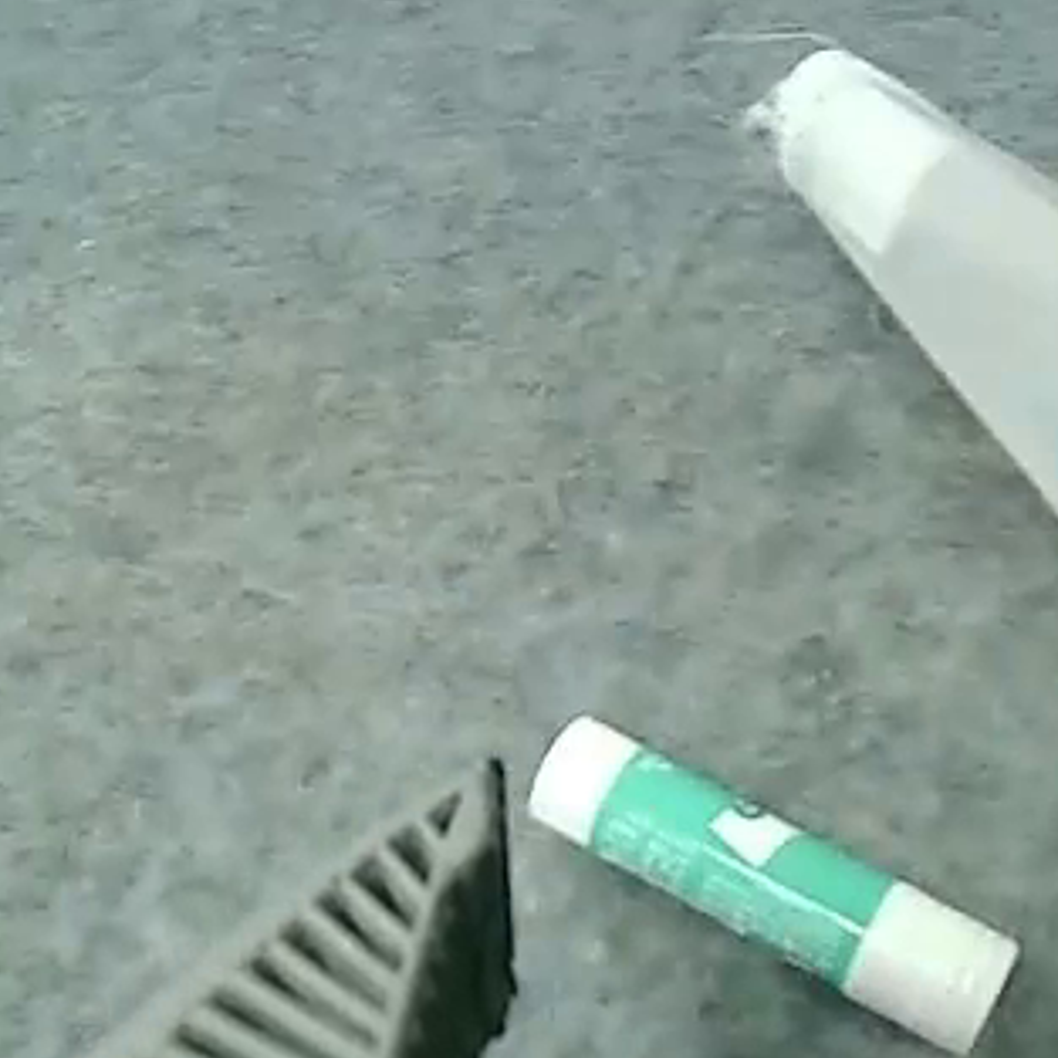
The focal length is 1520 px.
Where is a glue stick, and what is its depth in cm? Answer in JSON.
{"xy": [785, 890], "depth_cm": 22.1}
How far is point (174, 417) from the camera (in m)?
0.300
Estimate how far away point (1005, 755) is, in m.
0.255
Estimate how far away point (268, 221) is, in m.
0.333
